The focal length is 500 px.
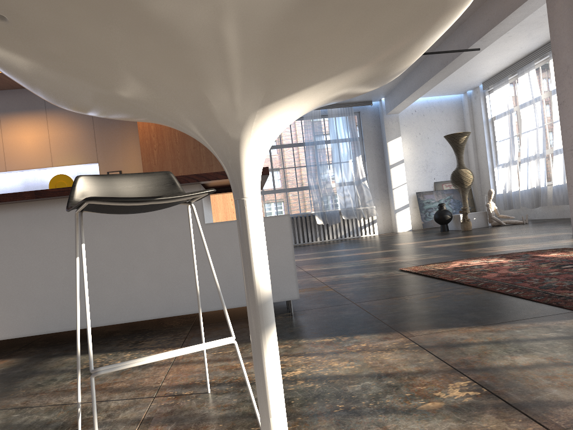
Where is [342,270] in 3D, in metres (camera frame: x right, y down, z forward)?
(0.40, 0.51, 5.74)

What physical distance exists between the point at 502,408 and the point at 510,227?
32.5 ft

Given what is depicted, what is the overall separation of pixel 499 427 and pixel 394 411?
307mm

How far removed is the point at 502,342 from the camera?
81.0 inches

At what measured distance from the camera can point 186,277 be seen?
3.10 m

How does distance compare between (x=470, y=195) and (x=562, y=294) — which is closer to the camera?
(x=562, y=294)

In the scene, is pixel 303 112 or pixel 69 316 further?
pixel 69 316

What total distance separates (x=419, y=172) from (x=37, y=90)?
14.8m

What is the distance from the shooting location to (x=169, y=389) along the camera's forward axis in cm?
194

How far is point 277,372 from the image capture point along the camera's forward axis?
94 centimetres

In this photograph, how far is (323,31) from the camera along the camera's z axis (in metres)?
0.72

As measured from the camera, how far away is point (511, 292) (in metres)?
3.09

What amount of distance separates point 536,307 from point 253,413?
174 cm

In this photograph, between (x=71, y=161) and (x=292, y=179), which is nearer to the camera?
(x=71, y=161)

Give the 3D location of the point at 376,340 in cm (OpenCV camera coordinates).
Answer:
(33, 54, 234)

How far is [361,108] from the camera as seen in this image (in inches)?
589

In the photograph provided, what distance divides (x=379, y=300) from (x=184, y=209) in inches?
56.7

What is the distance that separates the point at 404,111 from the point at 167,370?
1402 centimetres

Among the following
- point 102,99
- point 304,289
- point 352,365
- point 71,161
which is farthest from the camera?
point 71,161

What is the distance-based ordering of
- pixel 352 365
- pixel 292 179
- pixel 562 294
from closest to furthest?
pixel 352 365 → pixel 562 294 → pixel 292 179

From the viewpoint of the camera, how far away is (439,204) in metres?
12.0

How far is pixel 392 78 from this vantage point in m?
1.15

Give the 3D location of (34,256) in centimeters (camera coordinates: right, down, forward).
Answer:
(-165, 19, 299)
